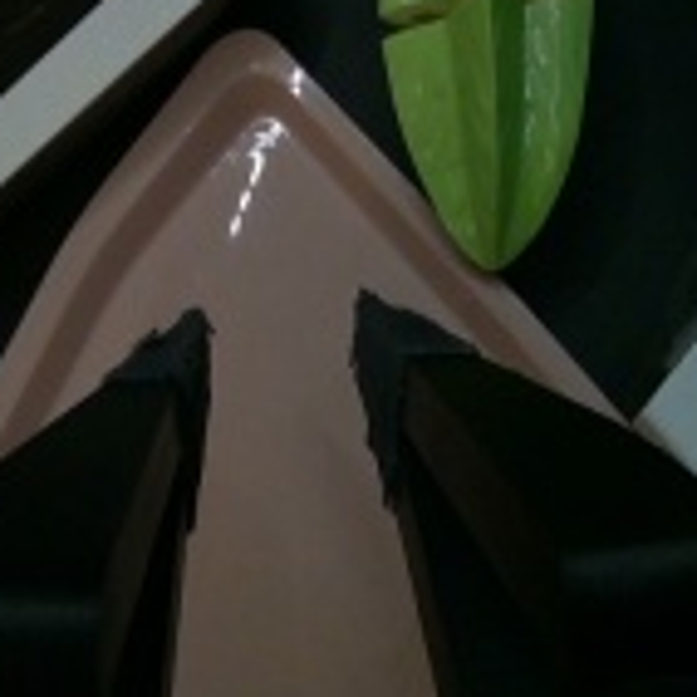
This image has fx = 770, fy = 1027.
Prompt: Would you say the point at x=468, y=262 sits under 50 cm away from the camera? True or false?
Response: True.

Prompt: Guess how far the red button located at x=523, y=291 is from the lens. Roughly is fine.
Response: Not visible.

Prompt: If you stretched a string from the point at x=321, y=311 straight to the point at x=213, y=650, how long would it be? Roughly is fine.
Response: 8 cm.

